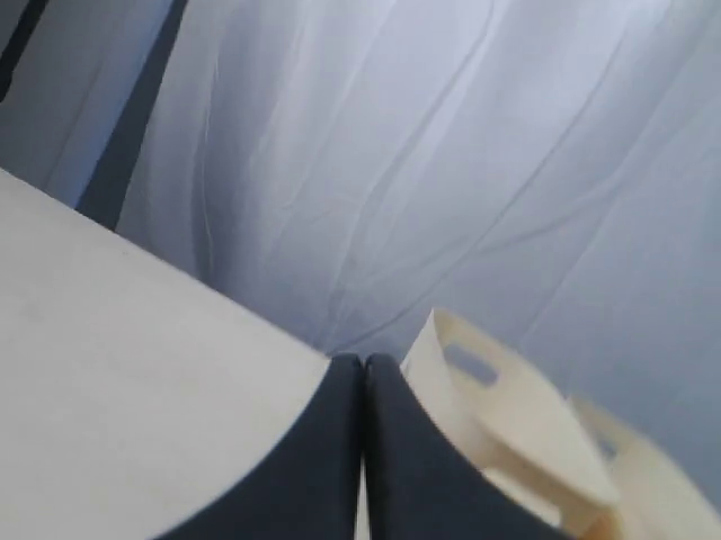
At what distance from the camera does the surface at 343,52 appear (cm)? 77.4 cm
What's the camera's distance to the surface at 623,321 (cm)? 84.3 cm
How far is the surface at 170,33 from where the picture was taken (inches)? 35.0 in
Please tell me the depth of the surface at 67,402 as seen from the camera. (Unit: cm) 41.2 cm
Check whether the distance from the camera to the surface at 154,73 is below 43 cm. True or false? false
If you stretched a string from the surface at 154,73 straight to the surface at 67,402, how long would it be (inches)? 25.5 in
